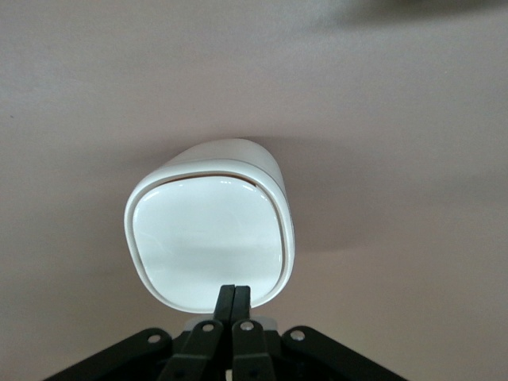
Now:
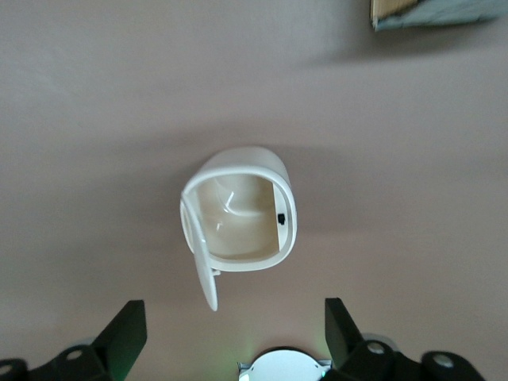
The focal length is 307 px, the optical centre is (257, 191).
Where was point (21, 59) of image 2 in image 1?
out of view
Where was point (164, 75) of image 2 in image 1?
[118, 45]
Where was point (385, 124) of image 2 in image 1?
[407, 109]
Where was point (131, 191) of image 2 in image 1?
[83, 199]
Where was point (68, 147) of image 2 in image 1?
out of view
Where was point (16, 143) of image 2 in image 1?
out of view
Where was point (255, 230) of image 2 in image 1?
hidden
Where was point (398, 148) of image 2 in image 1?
[423, 141]
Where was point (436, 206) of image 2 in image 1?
[471, 215]
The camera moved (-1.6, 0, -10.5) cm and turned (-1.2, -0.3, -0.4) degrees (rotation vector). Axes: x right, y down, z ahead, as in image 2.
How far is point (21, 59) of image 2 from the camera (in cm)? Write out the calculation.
Match in image 1: out of view, so can't triangulate
Estimated depth ≈ 42.6 cm
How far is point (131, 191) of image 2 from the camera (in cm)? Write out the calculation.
Match in image 1: (83, 199)
Lens distortion: small
Corrected for the turn = (83, 199) rotated by (1.2, 0.3, 0.4) degrees = (85, 191)
Shift in x = 85 - 131 = -46 px
Pixels from centre = 85 - 257 = -172 px
Depth = (focal length · move right - pixels from centre · move ahead) / shift = (307 · (-1.6) - (-172) · (-10.5)) / (-46) = (-491.2 - 1806) / (-46) = -2297.2 / (-46) = 49.9 cm
